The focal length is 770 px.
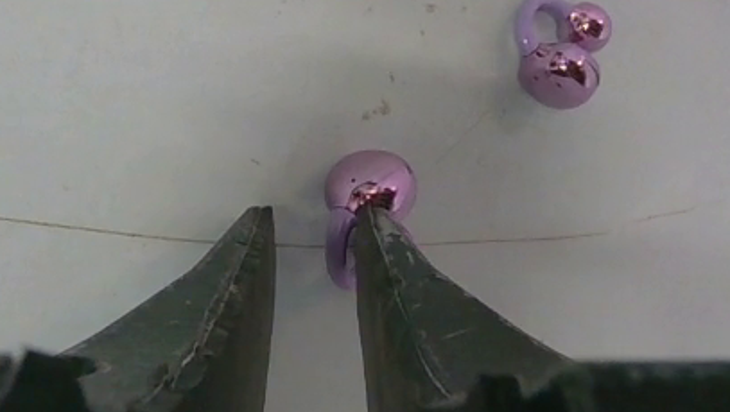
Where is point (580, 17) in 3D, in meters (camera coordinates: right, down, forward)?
(0.053, -0.047, 0.192)

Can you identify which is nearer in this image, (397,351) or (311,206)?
(397,351)

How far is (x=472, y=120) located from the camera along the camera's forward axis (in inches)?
7.27

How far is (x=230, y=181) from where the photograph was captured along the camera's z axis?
0.14 meters

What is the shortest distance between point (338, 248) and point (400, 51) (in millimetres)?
44

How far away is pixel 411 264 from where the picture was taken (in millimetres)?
112

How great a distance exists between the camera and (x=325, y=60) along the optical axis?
0.498 ft

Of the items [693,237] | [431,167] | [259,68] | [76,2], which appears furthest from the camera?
[693,237]

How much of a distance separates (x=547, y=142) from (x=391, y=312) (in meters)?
0.12

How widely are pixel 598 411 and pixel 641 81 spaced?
0.21m

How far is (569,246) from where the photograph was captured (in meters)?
0.22

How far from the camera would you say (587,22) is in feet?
0.63

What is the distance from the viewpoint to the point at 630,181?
238 millimetres

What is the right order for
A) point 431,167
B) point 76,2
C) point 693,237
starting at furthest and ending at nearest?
point 693,237, point 431,167, point 76,2

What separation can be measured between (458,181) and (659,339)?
0.410 feet

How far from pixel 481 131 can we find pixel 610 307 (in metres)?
0.09

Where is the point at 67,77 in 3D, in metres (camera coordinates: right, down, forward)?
(-0.048, -0.020, 0.119)

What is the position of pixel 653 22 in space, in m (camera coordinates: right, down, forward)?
(0.084, -0.054, 0.226)

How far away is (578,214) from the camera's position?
0.732ft

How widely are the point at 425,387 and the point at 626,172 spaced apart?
183mm

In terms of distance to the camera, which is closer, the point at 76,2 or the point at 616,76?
the point at 76,2

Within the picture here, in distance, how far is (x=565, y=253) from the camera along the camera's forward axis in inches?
8.79
